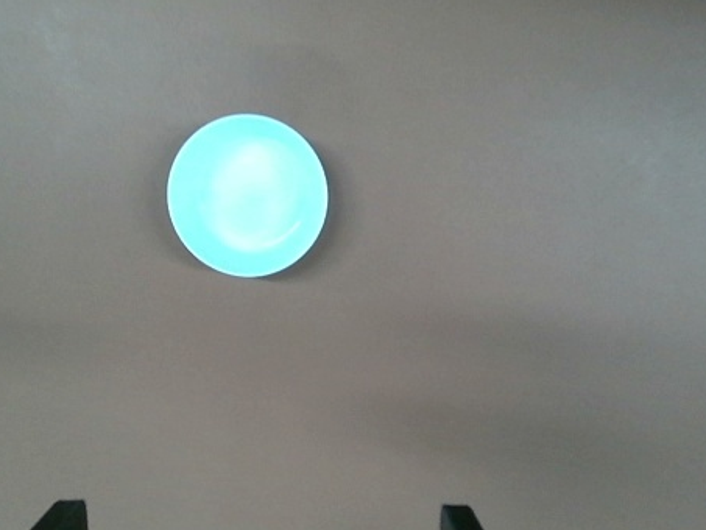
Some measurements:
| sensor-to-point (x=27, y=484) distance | 52.0 cm. |
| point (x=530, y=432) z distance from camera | 53.9 cm. |
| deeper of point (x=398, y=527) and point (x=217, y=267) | Point (x=398, y=527). |
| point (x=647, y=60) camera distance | 49.7 cm. |
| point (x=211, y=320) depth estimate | 50.8 cm. |
